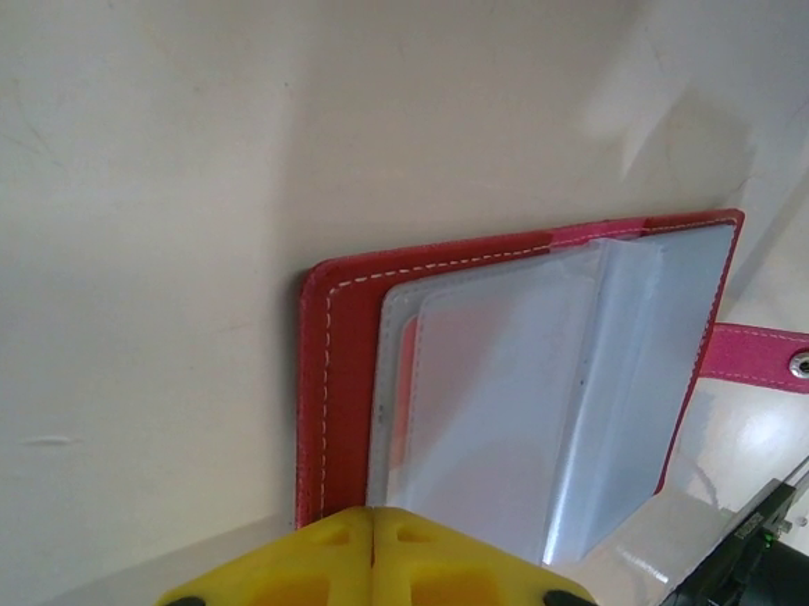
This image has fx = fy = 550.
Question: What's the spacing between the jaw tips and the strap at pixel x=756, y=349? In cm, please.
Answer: 17.3cm

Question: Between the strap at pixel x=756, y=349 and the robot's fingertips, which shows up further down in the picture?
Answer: the robot's fingertips

